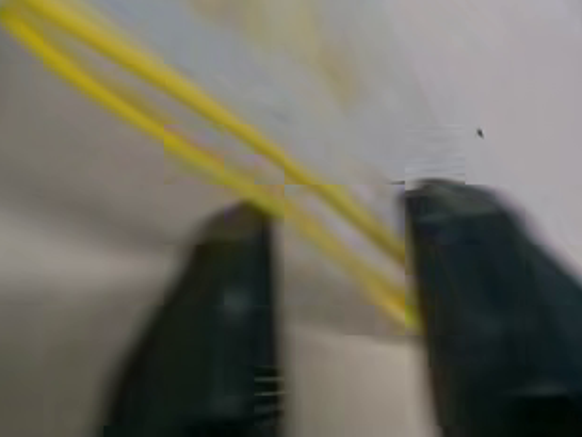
Question: I'd like to know which is nearer the camera: pixel <545, 294> or pixel <25, 281>. Reply in plain English.
Answer: When pixel <545, 294> and pixel <25, 281> are compared by distance to the camera, the closer is pixel <545, 294>.

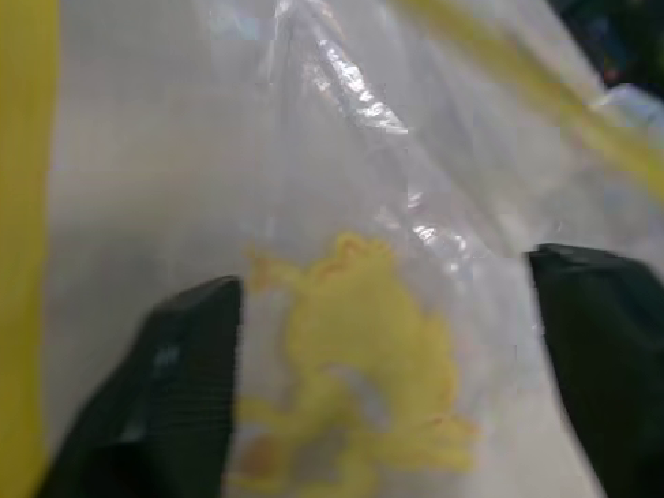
Question: I'd like to know which is nearer the camera: pixel <10, 224> or pixel <74, 435>. Reply in plain English.
Answer: When pixel <10, 224> and pixel <74, 435> are compared by distance to the camera, the closer is pixel <74, 435>.

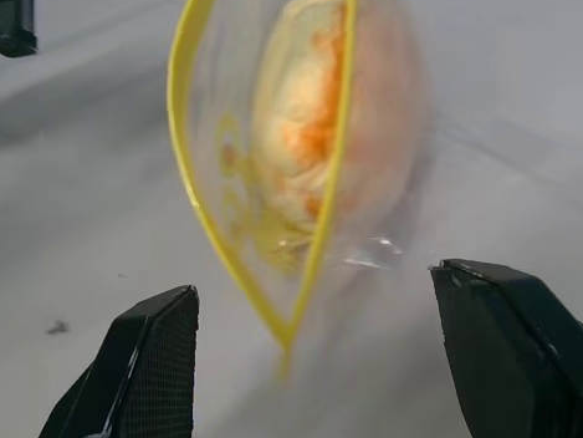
Question: I'd like to know which is nearer the camera: pixel <30, 198> or pixel <571, 325>. Reply in plain English.
Answer: When pixel <30, 198> and pixel <571, 325> are compared by distance to the camera, the closer is pixel <571, 325>.

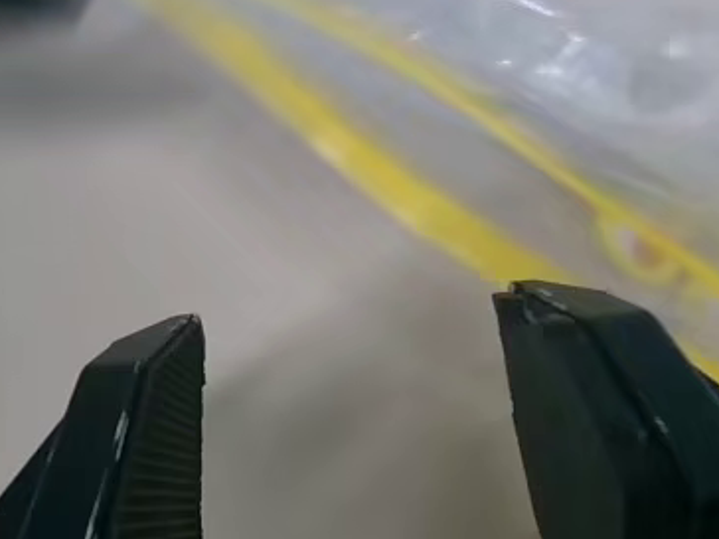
Question: I'd like to know which is nearer the camera: pixel <658, 127> or pixel <319, 275>. Reply in plain English.
Answer: When pixel <658, 127> and pixel <319, 275> are compared by distance to the camera, the closer is pixel <319, 275>.

